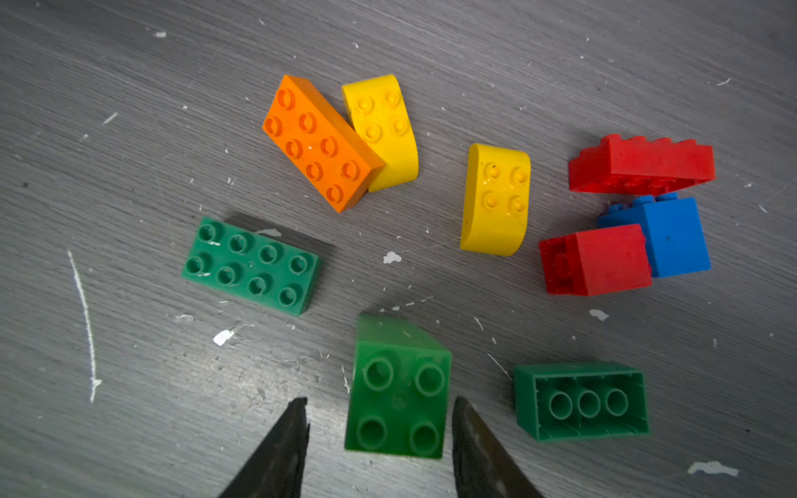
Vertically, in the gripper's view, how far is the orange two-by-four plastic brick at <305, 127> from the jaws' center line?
That's 7.7 cm up, gripper frame.
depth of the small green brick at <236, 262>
I'd say 14.4 cm.
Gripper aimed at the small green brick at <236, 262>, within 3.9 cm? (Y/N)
N.
